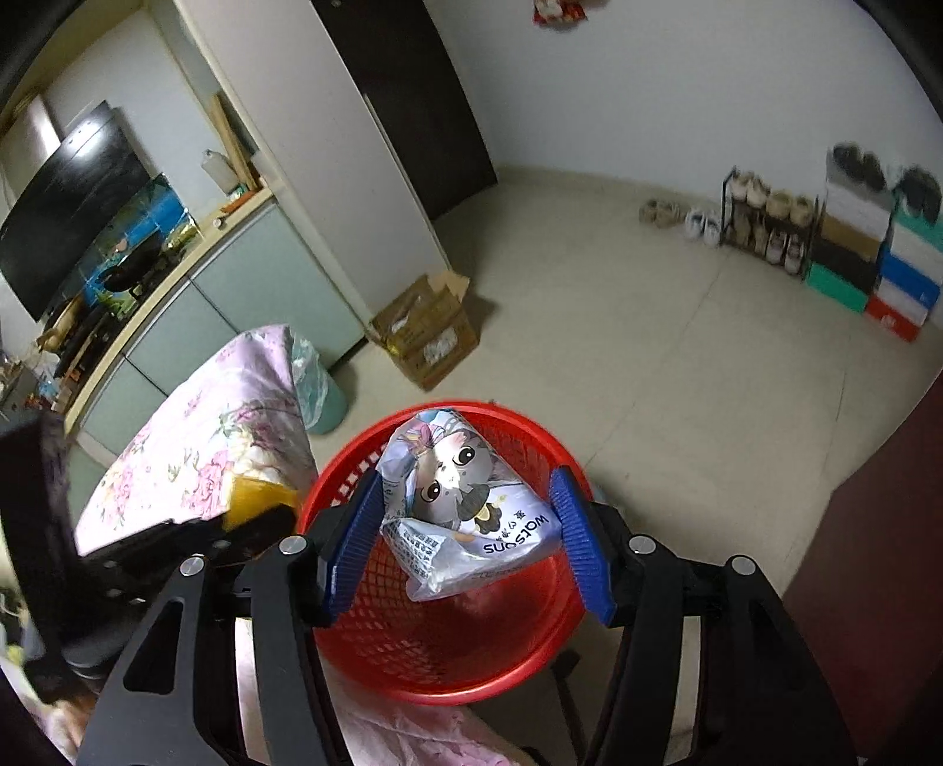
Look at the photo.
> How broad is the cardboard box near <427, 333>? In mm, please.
303 millimetres
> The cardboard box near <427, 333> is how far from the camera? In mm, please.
1094 millimetres
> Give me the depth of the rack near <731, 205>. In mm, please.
994 millimetres
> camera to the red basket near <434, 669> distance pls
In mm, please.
193 millimetres
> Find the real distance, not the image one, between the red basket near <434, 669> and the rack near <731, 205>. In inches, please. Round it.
63 inches
